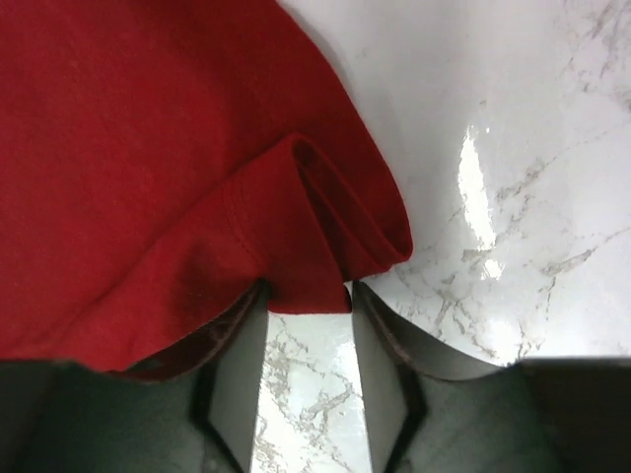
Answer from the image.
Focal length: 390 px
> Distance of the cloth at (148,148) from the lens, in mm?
138 millimeters
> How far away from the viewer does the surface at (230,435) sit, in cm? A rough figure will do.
8 centimeters
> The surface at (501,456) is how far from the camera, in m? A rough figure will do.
0.04 meters
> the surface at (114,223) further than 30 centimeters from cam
no
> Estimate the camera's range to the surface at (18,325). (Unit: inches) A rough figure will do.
8 inches
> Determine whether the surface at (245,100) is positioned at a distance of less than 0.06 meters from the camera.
no
